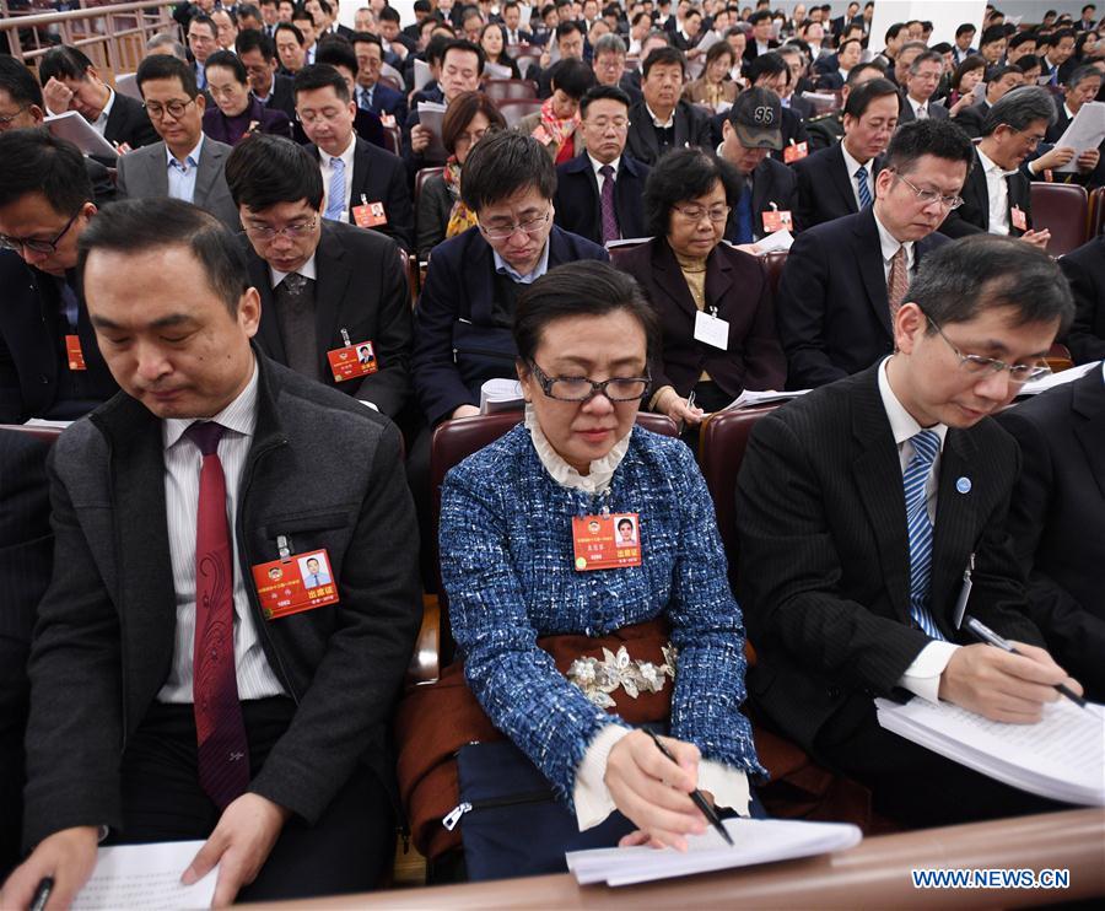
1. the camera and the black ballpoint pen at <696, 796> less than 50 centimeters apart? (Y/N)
N
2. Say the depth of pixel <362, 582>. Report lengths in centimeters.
111.3
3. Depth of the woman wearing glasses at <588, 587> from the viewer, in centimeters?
111.9
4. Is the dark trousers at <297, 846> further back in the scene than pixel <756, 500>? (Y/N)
N
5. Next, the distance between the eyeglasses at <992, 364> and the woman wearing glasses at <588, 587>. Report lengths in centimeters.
53.7
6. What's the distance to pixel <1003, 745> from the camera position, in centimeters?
96.9
